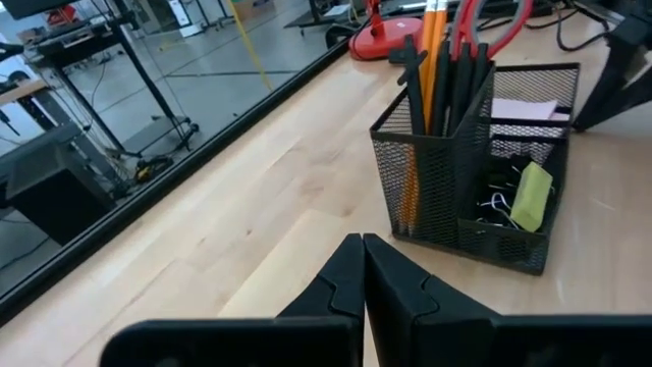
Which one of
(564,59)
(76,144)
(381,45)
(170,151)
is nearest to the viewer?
(564,59)

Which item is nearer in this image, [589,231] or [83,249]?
[589,231]

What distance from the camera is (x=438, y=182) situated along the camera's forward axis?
22.0 cm

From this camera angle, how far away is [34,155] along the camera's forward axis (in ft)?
5.863

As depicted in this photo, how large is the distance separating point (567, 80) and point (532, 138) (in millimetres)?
83

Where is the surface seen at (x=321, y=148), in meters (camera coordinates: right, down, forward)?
(-0.009, -0.049, 0.413)

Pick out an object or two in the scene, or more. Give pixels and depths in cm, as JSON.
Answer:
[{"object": "pens", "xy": [464, 75], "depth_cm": 23.3}, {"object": "clips", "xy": [499, 208], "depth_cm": 23.9}]

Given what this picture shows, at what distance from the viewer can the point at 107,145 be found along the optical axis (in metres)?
2.800

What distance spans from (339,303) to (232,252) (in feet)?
0.883

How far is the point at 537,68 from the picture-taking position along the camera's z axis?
1.011 feet

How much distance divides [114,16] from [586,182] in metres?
2.965

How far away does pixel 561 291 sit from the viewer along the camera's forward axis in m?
0.202

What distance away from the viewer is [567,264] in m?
0.214

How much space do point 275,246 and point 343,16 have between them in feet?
14.398

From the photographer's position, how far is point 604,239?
0.721 feet

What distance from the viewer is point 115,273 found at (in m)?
0.335

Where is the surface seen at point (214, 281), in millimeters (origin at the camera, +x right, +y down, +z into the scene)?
(-100, 83, 290)

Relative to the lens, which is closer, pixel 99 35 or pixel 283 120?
pixel 283 120
